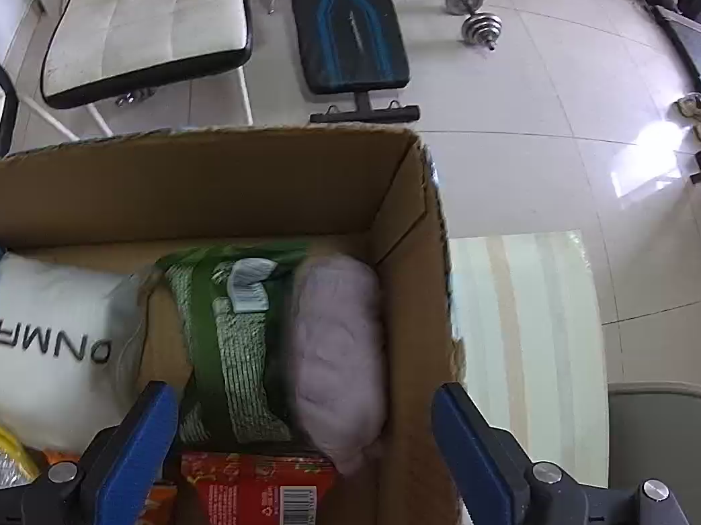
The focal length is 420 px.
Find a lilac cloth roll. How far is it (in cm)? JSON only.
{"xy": [340, 360], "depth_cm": 18.4}
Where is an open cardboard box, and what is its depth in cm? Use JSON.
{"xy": [414, 293], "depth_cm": 15.3}
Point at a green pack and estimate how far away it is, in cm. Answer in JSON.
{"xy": [239, 347], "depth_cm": 17.9}
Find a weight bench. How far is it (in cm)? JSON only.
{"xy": [347, 5], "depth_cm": 96.6}
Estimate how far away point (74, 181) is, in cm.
15.7
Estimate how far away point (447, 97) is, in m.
1.064
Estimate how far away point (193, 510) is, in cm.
20.9
